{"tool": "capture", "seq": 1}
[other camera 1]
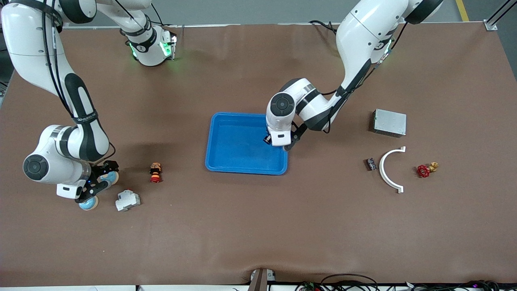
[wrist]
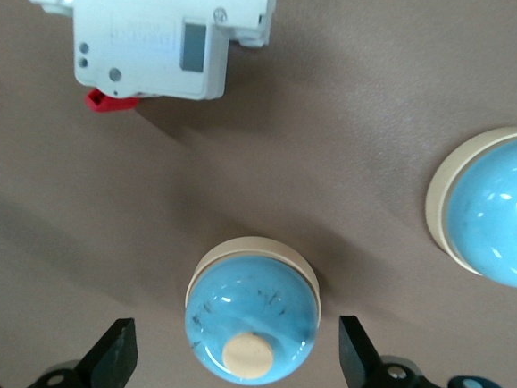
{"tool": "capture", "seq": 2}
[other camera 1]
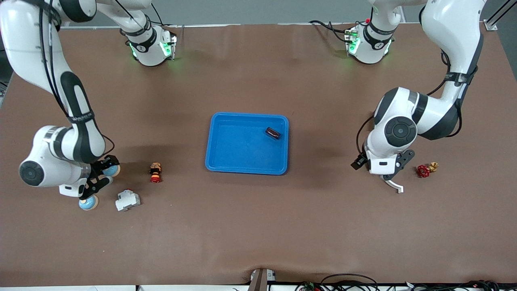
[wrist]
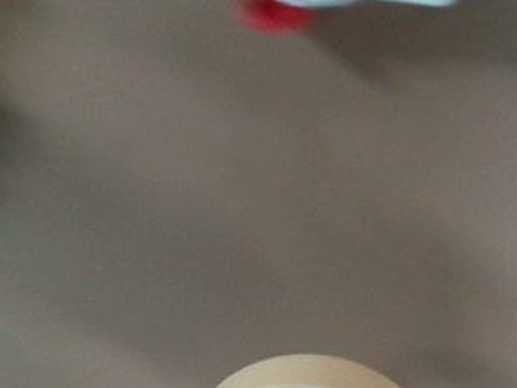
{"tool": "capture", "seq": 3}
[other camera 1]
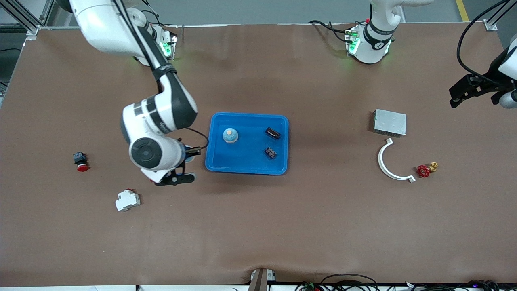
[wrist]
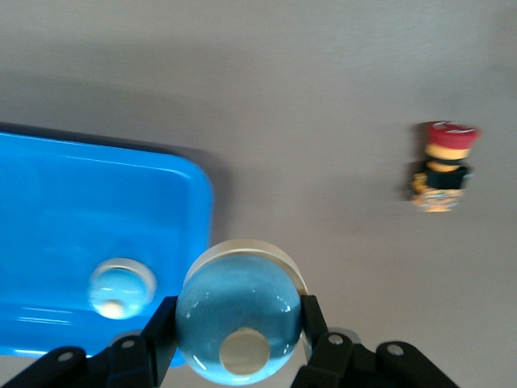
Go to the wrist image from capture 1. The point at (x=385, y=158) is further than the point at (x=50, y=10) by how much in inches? It's 1.4 inches deeper.
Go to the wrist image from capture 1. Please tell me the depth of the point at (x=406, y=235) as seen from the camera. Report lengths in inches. That's 6.1 inches.
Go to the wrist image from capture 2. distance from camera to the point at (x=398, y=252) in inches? About 7.1 inches.
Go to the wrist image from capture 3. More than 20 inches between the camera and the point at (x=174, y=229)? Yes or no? No.
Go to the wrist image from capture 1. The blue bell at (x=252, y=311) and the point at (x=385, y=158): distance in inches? Around 3.3 inches.
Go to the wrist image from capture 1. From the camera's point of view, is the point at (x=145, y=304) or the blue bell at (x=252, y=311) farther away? Probably the point at (x=145, y=304).
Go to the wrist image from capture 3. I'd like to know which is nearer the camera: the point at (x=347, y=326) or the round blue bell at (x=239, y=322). It looks like the round blue bell at (x=239, y=322) is nearer.
